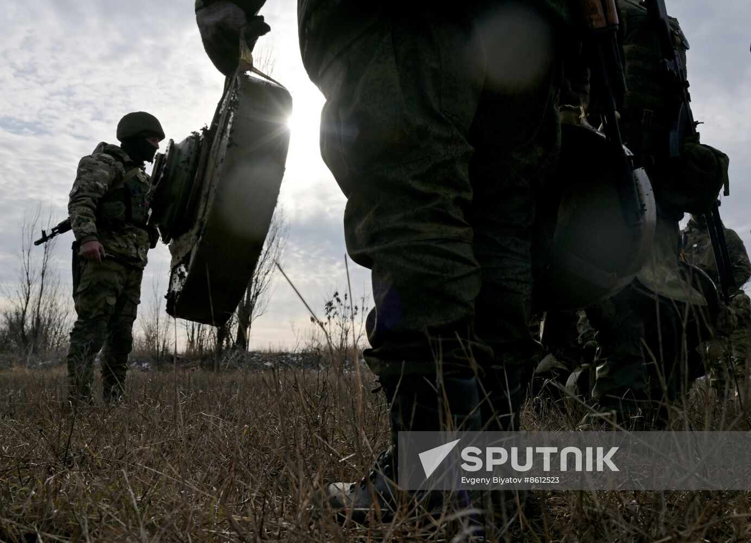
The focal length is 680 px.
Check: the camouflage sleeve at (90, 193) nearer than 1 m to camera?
no
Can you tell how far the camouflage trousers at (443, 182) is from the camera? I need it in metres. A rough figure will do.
around 1.2 m
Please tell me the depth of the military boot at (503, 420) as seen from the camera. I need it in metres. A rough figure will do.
around 1.3 m
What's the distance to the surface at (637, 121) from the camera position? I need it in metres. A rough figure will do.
around 2.4 m
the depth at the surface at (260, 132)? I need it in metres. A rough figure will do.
around 1.6 m
